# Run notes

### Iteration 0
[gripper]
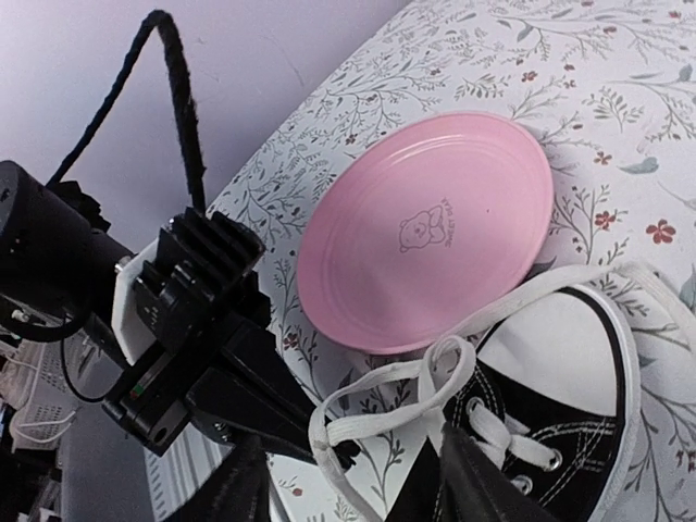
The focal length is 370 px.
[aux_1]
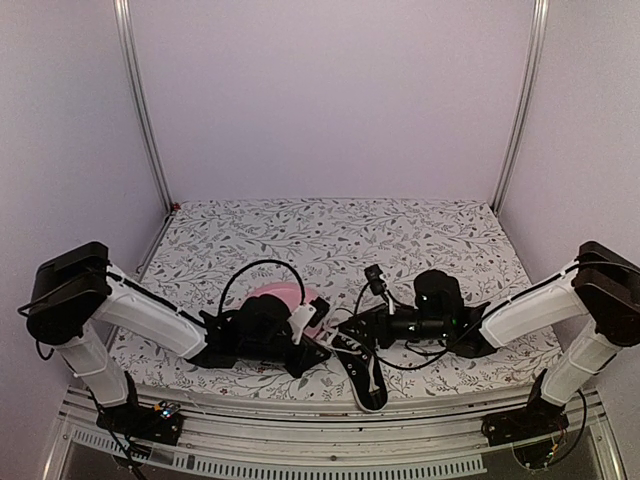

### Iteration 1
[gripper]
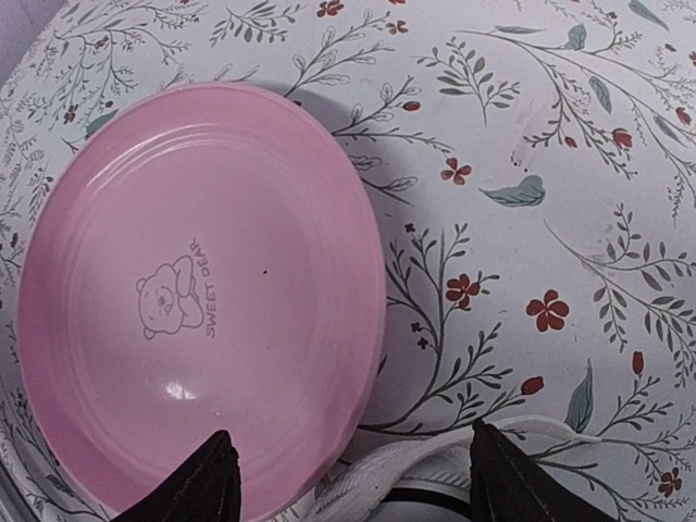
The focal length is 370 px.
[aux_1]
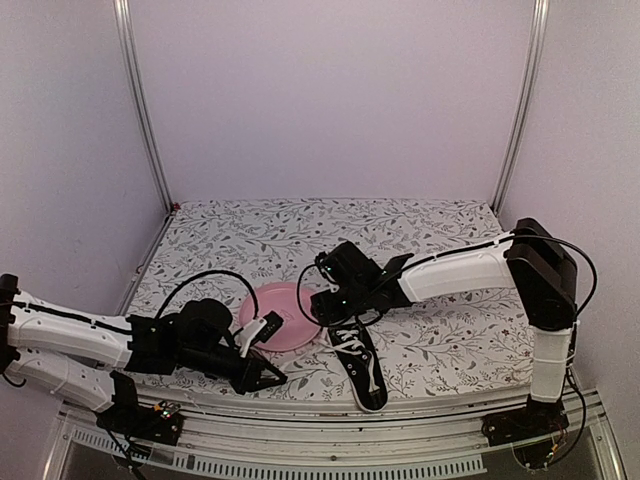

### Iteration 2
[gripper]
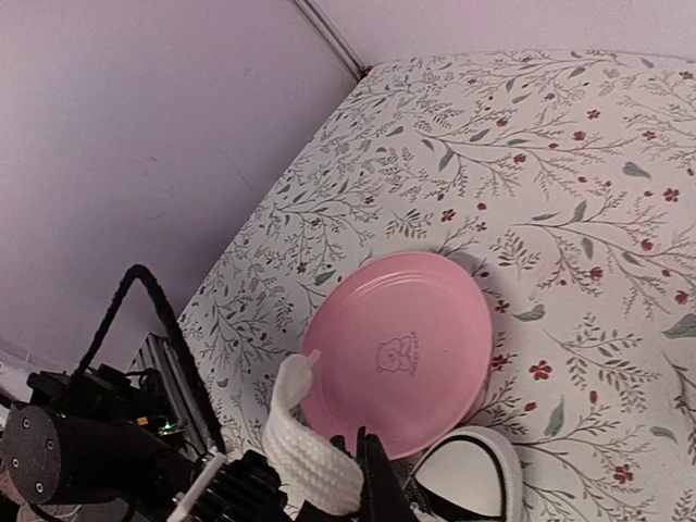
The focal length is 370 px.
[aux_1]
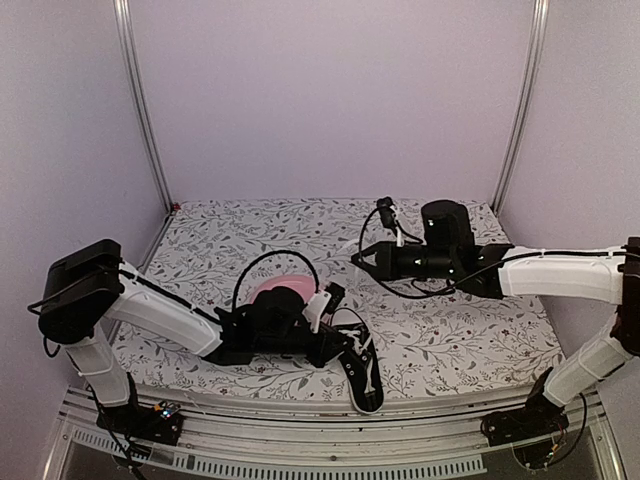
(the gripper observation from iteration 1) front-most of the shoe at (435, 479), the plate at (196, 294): shoe
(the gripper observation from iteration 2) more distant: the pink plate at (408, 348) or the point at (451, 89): point at (451, 89)
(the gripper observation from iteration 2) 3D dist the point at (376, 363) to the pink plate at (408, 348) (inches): 1.4
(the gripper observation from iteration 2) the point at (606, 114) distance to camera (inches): 12.8
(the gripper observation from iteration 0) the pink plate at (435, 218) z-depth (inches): 10.2
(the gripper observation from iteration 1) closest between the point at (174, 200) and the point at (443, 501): point at (443, 501)
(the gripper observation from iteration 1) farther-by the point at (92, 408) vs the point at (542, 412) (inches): 0.9
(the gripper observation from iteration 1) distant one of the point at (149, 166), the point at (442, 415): point at (149, 166)
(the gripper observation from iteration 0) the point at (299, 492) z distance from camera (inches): 8.2
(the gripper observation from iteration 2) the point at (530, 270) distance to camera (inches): 11.9
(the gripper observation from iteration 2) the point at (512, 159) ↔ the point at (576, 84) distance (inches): 6.0
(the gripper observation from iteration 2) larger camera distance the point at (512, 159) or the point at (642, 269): point at (512, 159)
